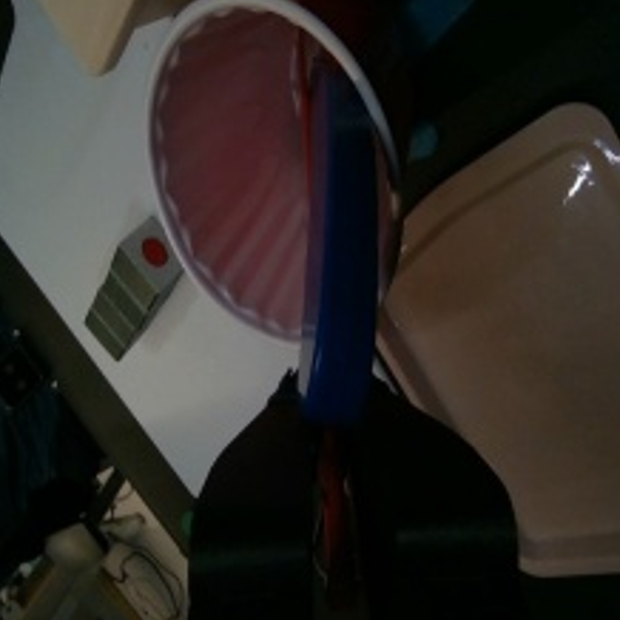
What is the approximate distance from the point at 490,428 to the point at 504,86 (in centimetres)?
16.1

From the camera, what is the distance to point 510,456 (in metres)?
0.294

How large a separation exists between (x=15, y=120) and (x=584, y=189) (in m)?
0.407

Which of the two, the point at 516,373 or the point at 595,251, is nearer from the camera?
the point at 595,251

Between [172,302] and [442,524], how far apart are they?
1.114 ft

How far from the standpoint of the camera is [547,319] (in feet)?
0.813

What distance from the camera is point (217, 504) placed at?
0.246ft

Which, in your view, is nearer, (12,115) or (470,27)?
(470,27)

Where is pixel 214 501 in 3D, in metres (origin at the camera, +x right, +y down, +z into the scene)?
(-0.016, 0.025, 0.075)

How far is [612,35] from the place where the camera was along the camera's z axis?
189 mm

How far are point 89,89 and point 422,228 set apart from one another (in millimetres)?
244

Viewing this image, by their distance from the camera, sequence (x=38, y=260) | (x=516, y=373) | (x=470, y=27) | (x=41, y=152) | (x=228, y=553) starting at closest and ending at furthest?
(x=228, y=553) → (x=470, y=27) → (x=516, y=373) → (x=41, y=152) → (x=38, y=260)

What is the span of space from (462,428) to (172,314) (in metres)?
0.245

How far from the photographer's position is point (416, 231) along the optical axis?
0.843ft

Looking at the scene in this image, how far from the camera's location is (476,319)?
0.265 meters

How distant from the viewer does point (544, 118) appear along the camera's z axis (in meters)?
0.209

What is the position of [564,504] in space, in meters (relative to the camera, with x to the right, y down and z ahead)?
(0.169, 0.097, 0.292)

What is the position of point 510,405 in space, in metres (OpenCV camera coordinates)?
(0.126, 0.045, 0.279)

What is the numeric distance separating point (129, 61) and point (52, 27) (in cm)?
6.5

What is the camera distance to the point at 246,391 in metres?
0.386

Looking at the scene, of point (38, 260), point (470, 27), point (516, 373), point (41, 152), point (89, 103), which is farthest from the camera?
point (38, 260)

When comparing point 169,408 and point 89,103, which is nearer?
point 89,103

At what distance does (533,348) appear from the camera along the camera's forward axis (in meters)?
0.258
